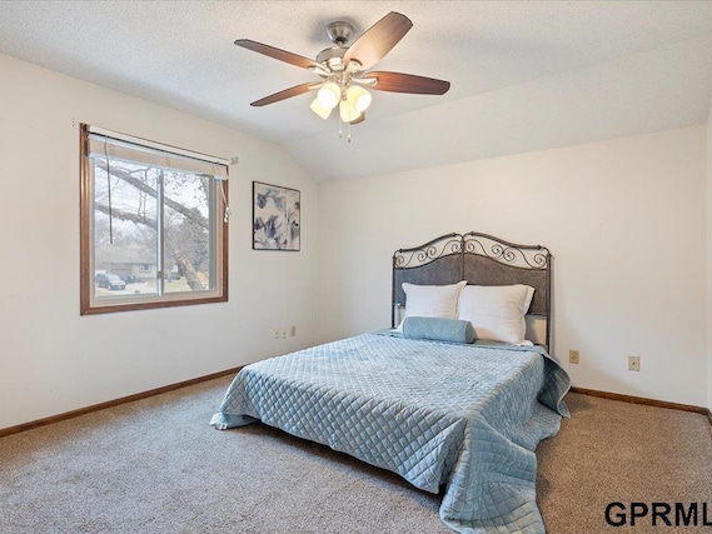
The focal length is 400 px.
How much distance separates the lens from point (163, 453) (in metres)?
2.22

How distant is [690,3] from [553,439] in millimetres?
2354

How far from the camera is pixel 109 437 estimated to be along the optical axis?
2.41 metres

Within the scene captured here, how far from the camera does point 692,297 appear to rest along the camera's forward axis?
9.39 feet

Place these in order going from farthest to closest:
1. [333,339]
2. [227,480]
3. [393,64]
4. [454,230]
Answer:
[333,339]
[454,230]
[393,64]
[227,480]

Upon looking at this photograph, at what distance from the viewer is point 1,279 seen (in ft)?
7.91

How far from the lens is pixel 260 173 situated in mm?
4054

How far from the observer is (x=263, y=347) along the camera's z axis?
4.11m

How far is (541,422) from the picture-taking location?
256 cm

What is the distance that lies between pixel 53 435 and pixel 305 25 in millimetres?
2804

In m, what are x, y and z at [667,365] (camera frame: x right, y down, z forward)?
(2.23, 0.71, 2.94)

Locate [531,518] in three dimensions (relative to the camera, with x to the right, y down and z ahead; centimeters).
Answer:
(69, 99, 160)

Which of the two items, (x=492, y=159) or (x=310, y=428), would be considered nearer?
(x=310, y=428)

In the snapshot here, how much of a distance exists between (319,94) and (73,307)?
7.18 ft

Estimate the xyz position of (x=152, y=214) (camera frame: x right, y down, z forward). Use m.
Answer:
(-1.65, -0.43, 3.24)

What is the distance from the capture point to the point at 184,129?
11.1ft

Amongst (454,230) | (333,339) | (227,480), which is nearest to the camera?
(227,480)

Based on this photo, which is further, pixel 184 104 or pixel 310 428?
pixel 184 104

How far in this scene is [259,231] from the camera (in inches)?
159

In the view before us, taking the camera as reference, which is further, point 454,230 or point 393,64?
point 454,230

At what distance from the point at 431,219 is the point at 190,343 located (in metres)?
2.48

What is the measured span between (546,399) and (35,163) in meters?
3.76

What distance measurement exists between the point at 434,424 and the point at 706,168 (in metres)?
2.69
